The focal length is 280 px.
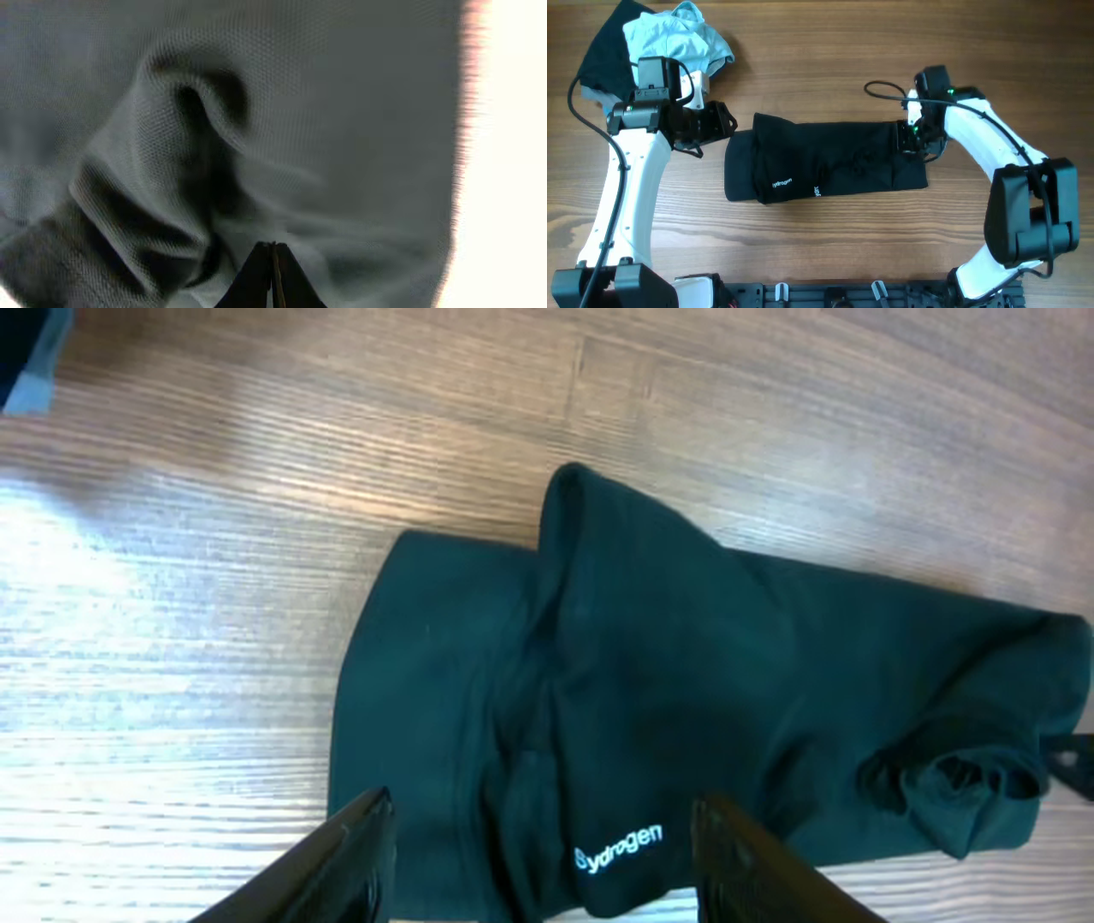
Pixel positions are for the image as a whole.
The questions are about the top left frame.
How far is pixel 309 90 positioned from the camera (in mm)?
97

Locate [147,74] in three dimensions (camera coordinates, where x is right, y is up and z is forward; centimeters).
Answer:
(-4.5, 2.8, 10.0)

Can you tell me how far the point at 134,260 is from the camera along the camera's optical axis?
0.414ft

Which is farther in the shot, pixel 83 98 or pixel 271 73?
pixel 83 98

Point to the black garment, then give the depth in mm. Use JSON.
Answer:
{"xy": [256, 128], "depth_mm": 105}

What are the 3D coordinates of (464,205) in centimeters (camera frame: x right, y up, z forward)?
(7.7, -2.1, 10.9)

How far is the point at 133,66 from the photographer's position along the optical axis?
0.366 feet

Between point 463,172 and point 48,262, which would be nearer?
point 463,172

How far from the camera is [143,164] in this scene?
110 millimetres

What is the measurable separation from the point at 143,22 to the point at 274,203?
8.9 cm

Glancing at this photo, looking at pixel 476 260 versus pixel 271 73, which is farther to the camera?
pixel 476 260

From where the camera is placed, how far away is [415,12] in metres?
0.085

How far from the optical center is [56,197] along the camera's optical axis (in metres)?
0.142

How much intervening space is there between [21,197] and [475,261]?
22.3 cm

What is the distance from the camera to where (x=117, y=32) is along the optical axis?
4.28 inches

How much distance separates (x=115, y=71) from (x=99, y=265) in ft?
0.297

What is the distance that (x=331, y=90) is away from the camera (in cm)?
9.7

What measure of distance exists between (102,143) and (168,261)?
0.204 feet
